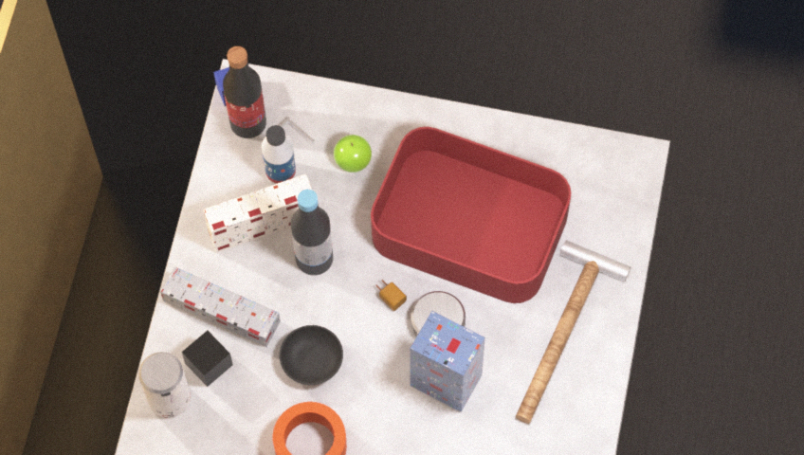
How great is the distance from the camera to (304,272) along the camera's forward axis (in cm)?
333.8

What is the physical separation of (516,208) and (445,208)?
0.113 meters

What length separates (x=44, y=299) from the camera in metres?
3.812

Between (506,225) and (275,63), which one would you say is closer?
(506,225)

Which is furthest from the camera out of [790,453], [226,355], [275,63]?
[275,63]

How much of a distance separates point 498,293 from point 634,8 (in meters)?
1.119

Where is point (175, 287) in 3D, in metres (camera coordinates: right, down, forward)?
(-0.351, 0.094, 3.291)

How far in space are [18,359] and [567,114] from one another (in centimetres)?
117.1

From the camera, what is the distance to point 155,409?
10.560 ft

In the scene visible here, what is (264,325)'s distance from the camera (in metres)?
3.265

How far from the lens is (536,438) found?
323.0 cm

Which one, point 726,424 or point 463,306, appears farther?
point 726,424

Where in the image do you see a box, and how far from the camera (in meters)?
(447, 360), 3.103 meters

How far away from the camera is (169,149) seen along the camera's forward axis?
161.77 inches

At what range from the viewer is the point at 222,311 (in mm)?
3275

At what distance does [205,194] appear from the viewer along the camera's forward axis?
339.6 cm

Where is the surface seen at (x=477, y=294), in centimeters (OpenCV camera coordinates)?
(11.8, 10.5, 332.5)

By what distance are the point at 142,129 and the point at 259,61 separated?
269 millimetres
